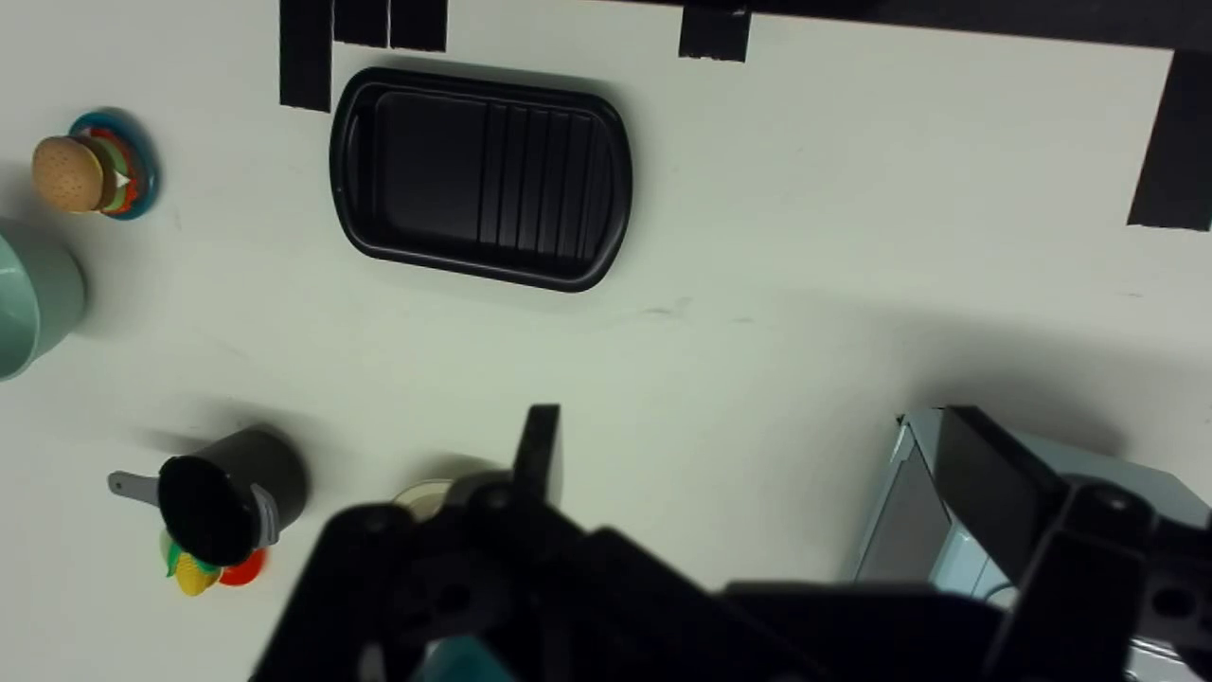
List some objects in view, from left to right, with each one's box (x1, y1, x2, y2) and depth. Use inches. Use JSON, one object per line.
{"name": "light green bowl", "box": [0, 218, 84, 380], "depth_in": 25.1}
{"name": "toy hamburger", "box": [32, 112, 156, 220], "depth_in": 24.0}
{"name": "blue plate", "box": [69, 111, 158, 221], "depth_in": 25.0}
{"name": "black pot", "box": [109, 428, 309, 566], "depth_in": 25.2}
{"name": "black baking tray", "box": [330, 68, 632, 292], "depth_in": 22.2}

